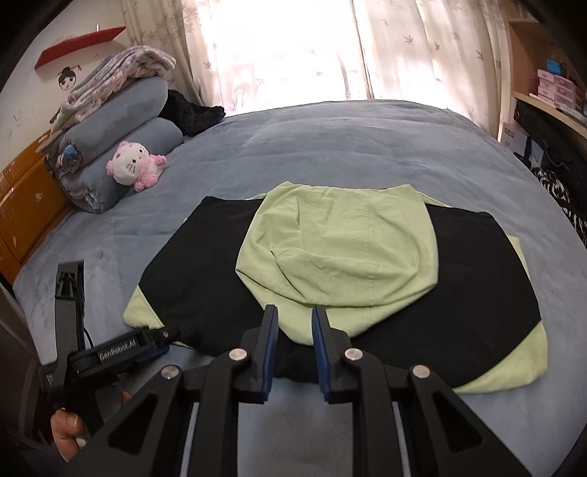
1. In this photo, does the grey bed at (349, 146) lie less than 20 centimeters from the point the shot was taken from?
Nope
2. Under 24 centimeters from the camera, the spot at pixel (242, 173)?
Nope
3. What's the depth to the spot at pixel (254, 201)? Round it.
38 centimeters
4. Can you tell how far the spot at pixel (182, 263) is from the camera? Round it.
30 centimeters
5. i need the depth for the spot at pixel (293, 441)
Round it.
14 centimeters
